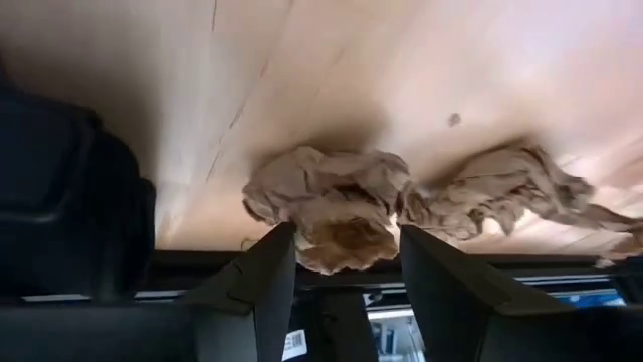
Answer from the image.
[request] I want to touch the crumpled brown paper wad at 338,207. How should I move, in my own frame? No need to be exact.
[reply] Travel 1 cm to the left, 1 cm up and 0 cm forward.
